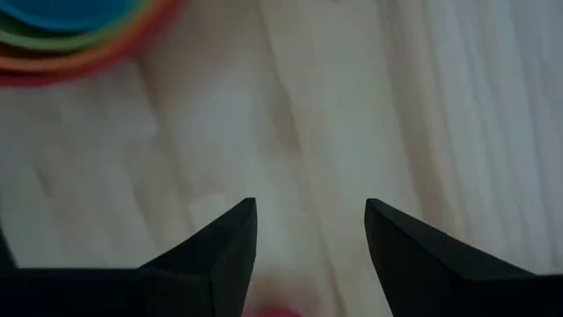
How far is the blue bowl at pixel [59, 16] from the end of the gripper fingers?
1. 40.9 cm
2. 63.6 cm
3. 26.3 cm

3. 26.3 cm

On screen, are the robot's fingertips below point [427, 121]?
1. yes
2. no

1. yes

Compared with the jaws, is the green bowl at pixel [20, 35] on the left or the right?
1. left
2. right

1. left

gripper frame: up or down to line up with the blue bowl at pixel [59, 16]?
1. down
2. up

2. up

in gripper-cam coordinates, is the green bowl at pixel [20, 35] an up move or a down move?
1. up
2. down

1. up

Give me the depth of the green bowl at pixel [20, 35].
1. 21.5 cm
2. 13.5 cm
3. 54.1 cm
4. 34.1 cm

1. 21.5 cm

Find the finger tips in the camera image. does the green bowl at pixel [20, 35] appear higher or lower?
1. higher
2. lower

1. higher

